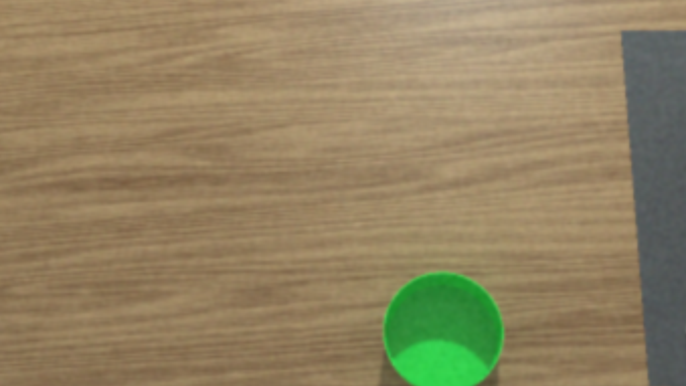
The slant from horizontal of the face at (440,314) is 0°.
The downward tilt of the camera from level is 72°.
